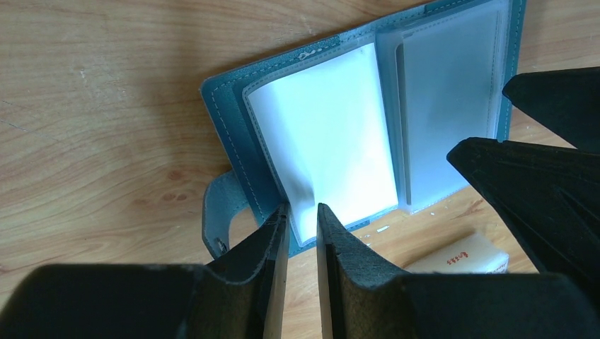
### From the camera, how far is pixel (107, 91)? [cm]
10.8

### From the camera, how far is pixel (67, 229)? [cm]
12.5

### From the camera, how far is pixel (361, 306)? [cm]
4.6

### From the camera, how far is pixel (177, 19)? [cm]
10.6

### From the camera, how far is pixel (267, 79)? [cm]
11.5

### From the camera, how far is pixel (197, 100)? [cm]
12.0

